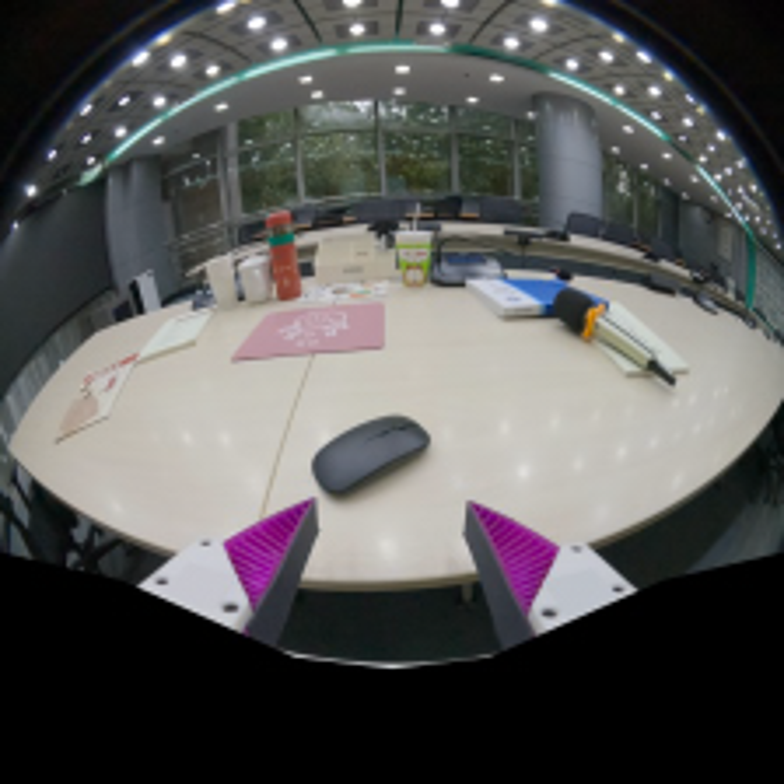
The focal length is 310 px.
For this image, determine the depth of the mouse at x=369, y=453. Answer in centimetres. around 25.8 centimetres
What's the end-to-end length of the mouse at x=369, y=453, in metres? around 0.106 metres
